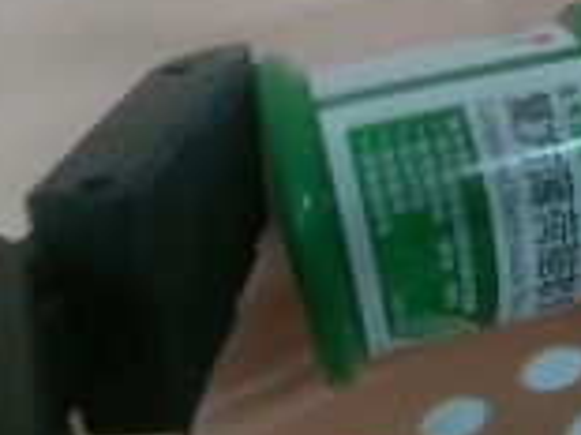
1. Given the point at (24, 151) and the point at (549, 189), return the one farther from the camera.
the point at (24, 151)
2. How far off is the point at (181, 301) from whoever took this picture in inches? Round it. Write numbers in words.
three inches
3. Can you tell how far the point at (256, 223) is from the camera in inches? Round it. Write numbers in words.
four inches
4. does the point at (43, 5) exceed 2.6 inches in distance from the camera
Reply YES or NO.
YES
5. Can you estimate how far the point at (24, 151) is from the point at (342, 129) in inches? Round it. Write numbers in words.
two inches
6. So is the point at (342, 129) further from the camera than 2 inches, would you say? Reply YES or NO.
YES
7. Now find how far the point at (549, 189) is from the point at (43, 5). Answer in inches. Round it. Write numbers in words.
three inches
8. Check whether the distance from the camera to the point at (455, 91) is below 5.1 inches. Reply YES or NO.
YES
